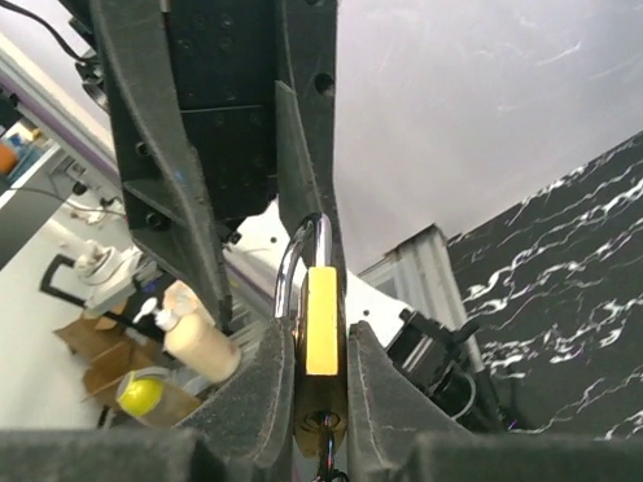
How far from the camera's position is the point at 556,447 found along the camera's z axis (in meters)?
0.03

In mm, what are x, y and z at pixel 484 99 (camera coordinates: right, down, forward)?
(220, -192, 761)

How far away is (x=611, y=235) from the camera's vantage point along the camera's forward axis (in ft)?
2.18

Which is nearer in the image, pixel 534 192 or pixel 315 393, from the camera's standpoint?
pixel 315 393

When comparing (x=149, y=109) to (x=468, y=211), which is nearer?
(x=149, y=109)

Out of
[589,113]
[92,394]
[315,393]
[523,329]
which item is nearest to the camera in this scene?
[315,393]

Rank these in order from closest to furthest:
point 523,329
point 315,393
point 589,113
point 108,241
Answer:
1. point 315,393
2. point 523,329
3. point 589,113
4. point 108,241

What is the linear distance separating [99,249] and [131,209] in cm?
128.2

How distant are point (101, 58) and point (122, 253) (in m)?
1.34

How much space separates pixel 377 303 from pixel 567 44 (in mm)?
435

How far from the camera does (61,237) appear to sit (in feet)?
4.51

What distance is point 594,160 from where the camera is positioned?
76.4 centimetres

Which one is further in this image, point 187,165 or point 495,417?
point 495,417

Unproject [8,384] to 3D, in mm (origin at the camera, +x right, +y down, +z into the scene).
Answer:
(-1296, 594, 2319)

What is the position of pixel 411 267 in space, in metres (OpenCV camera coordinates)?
(0.138, 0.041, 0.861)

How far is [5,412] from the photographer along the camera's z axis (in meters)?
2.24

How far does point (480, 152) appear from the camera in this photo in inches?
31.78

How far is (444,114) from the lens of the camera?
774mm

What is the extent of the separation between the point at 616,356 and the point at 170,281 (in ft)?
3.35

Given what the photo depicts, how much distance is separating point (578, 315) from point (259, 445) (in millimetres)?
624

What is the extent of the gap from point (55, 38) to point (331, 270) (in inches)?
27.00

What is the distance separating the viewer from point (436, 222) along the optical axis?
88.1 centimetres

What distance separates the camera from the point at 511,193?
0.81 meters
